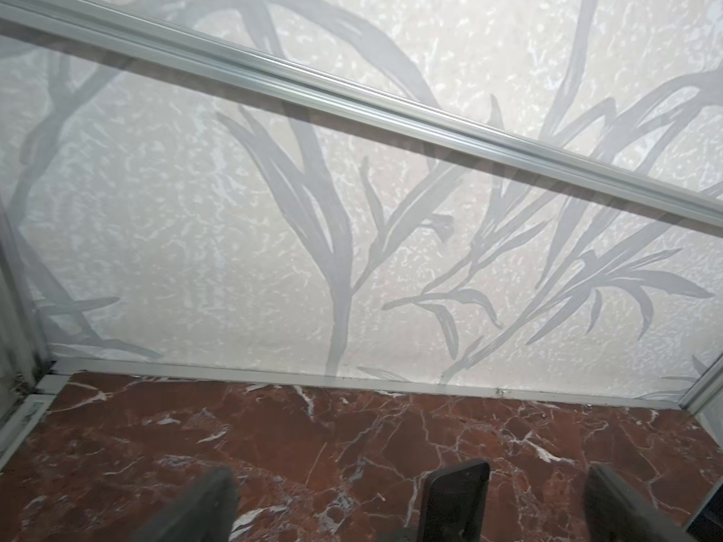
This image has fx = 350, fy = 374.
The spot at (623, 444) is farther from the camera than the spot at (522, 1) by 20.9 centimetres.
Between the spot at (431, 268) and the spot at (318, 367), the one lying at greater depth is the spot at (318, 367).
The spot at (412, 41) is at a depth of 36.9 centimetres.
Judging by eye, the spot at (466, 438) is 52.2 centimetres from the camera.
The estimated depth of the spot at (160, 274) from the camera is 49.0 centimetres.
